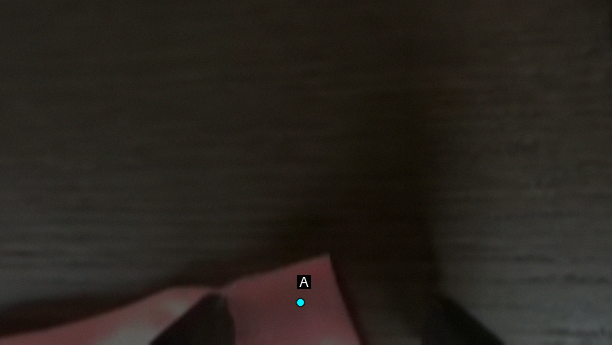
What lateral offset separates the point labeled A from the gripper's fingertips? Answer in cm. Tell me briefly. Approximately 0.5 centimeters left.
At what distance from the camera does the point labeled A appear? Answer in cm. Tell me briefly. That's 10.1 centimeters.
